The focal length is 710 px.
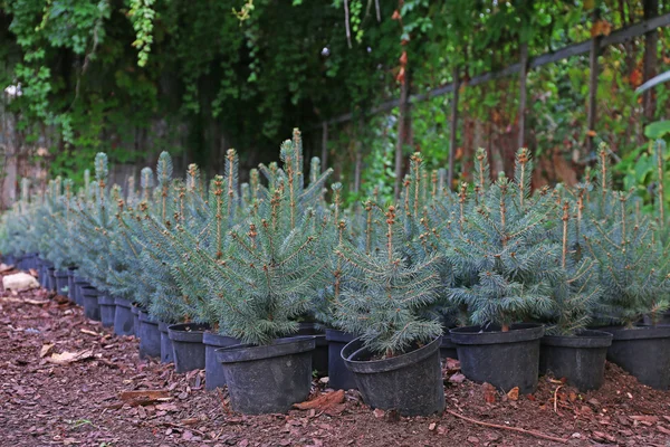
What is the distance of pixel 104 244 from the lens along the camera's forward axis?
4.27 m

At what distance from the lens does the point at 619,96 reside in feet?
17.6

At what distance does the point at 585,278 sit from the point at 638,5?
331cm

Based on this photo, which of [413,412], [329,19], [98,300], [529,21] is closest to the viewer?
[413,412]

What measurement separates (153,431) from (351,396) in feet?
2.37

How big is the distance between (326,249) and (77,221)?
105 inches

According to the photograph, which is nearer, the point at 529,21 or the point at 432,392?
the point at 432,392

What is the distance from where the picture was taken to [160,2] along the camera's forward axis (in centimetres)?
920

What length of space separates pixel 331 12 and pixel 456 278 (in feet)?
24.4

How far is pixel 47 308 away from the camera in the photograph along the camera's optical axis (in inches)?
206

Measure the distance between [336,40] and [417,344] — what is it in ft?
24.8

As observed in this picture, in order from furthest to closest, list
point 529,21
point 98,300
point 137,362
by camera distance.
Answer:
point 529,21 > point 98,300 > point 137,362

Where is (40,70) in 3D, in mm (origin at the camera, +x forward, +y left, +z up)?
(9422, 3891, 2016)

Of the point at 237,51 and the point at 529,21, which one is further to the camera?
the point at 237,51

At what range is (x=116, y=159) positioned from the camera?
413 inches

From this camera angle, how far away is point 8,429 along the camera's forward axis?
2.53 m

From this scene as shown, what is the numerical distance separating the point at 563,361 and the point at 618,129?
10.2ft

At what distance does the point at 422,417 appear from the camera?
242cm

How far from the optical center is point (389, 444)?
7.38 ft

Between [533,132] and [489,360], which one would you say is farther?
[533,132]

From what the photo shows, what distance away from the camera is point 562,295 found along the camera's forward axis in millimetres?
2787

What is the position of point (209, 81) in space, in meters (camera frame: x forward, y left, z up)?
(11.23, 1.98, 2.24)

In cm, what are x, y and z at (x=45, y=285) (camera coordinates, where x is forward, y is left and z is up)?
(633, 257, -55)
